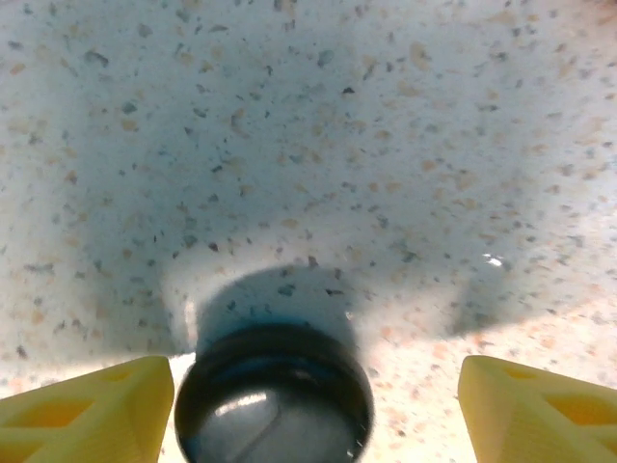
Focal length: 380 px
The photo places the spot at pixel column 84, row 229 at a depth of 8.8 centimetres.
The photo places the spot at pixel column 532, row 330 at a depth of 10.4 centimetres.
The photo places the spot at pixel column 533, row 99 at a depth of 8.3 centimetres.
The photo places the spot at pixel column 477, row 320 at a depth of 10.2 centimetres.
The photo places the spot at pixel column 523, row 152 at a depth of 8.7 centimetres.
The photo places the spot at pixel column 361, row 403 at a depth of 8.8 centimetres.
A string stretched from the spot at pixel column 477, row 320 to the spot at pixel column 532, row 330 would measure 1.7 centimetres.
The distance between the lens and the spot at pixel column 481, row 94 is 8.2 centimetres.
